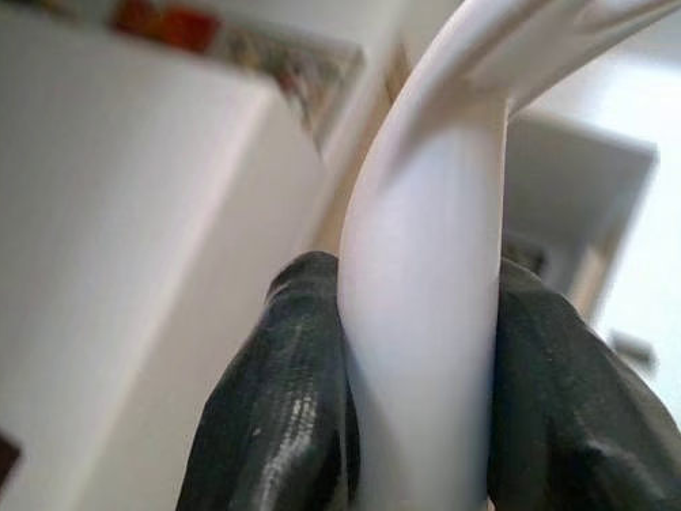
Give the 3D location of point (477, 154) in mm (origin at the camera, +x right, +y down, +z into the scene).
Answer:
(17, -12, 67)

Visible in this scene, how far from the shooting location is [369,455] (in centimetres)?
7.1

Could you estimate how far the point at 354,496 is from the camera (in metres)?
0.073

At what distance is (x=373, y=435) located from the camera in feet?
0.230

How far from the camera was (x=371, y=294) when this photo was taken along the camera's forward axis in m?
0.069

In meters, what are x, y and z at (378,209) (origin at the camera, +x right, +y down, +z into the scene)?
(0.005, -0.006, 0.068)

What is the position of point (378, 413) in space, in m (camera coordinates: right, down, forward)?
(0.005, 0.020, 0.069)

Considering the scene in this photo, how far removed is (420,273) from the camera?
6.7 cm

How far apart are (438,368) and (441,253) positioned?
14mm

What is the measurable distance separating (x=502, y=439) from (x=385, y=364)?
0.054 feet

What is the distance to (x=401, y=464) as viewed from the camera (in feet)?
0.230

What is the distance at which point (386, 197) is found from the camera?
68 mm

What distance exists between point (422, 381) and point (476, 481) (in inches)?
0.66

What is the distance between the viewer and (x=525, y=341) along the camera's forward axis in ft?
0.212

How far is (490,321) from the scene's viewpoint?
0.226ft

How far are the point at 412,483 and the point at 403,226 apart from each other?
33mm
